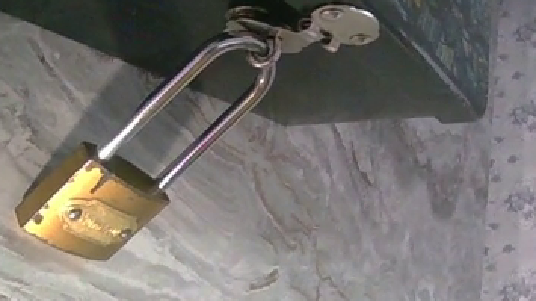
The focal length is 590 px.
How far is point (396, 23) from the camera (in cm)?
13.7
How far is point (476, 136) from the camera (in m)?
0.620
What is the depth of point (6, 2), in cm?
13.7
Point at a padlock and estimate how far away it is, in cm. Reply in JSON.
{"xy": [88, 206], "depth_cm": 14.4}
